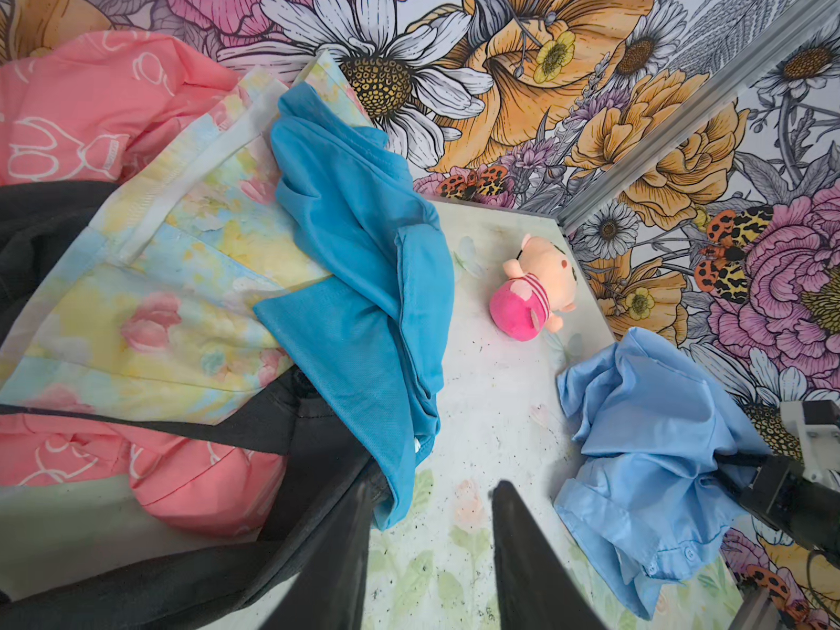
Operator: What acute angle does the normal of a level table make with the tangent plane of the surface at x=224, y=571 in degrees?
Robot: about 64°
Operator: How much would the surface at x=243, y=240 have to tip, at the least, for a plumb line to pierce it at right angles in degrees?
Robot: about 11°
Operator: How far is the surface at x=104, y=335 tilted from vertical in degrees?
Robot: about 43°
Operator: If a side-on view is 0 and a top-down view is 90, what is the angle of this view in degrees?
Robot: about 49°
